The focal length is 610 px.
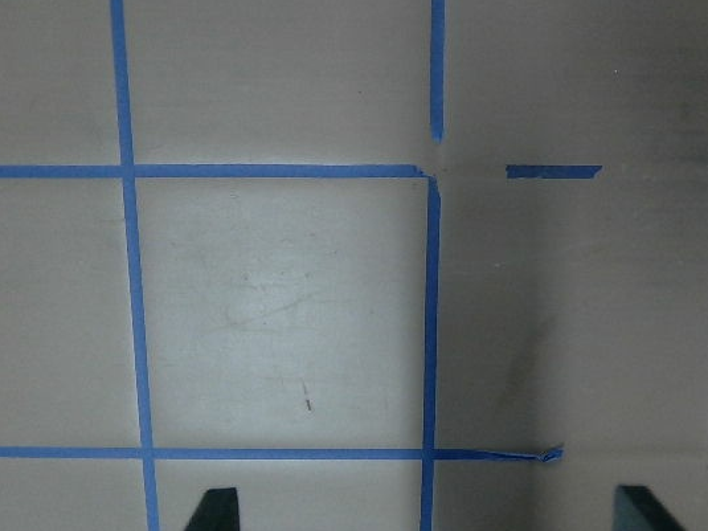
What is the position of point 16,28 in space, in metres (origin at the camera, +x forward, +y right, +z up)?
(0.470, -0.252, 0.177)

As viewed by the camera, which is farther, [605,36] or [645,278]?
[645,278]

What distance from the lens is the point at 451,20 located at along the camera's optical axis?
0.45m

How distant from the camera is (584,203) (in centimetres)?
47.3

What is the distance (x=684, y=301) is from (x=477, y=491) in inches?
9.26

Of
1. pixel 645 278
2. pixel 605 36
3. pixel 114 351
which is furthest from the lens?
pixel 114 351

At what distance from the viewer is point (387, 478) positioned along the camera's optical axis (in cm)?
52.3

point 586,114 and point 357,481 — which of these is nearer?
point 586,114

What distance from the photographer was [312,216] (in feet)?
1.59

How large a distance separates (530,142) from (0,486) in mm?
532

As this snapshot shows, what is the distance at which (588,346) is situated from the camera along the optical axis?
494 millimetres

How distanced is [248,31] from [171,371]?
277 millimetres

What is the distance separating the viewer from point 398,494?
52.6 cm

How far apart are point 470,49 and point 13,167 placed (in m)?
0.36

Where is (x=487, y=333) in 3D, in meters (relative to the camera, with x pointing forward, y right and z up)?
(0.496, 0.109, -0.055)

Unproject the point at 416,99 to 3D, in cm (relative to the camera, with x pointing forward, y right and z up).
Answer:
(46.5, 4.7, 12.6)

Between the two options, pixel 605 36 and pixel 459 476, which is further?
pixel 459 476

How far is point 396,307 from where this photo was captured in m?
0.50

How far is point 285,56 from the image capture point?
0.46 metres

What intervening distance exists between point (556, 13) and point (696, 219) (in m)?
0.19

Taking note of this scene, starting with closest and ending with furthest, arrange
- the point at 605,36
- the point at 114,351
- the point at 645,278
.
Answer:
the point at 605,36
the point at 645,278
the point at 114,351

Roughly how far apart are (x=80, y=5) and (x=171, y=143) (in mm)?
118

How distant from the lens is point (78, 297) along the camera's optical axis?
507 mm
